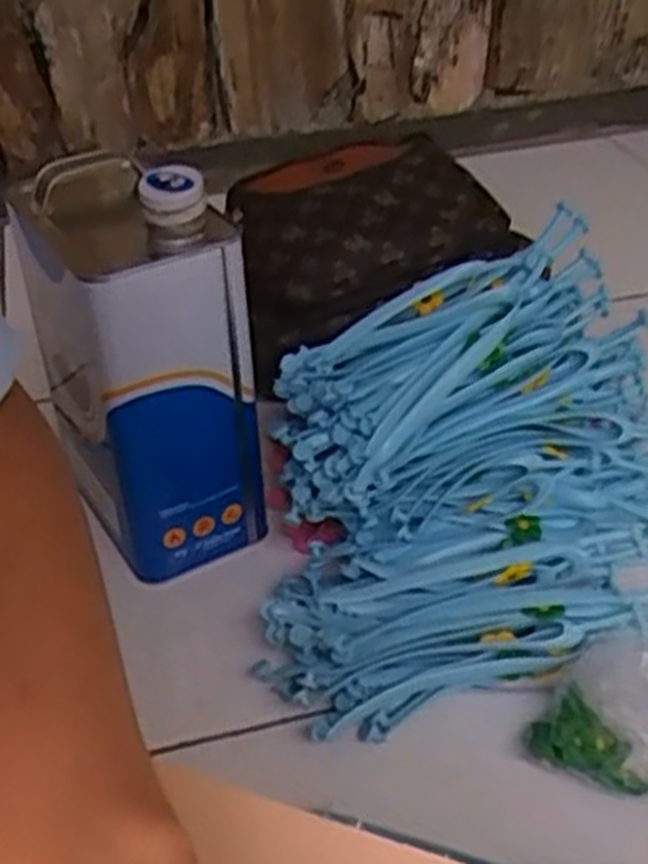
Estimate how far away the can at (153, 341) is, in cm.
67.8
